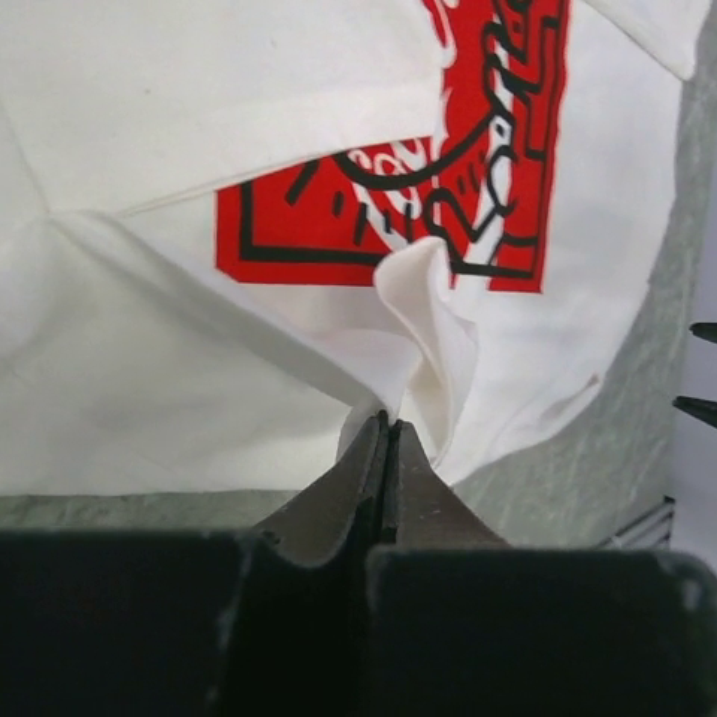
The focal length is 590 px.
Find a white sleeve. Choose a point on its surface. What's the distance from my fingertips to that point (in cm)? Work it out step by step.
Where the fingertips would meet: pixel (393, 432), depth: about 14.9 cm
White sleeve: pixel (141, 103), depth: about 19.9 cm
Forward = object depth - fingertip depth = 19.9 - 14.9 = 5.0 cm
Right of the fingertips: about -8.9 cm
Down from the fingertips: about -10.7 cm
Total distance = sqrt(forward^2 + right^2 + down^2) = sqrt(5.0^2 + (-8.9)^2 + (-10.7)^2) = 14.8 cm
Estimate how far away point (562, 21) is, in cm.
38.9
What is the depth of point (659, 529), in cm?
73.0
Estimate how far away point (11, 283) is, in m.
0.180
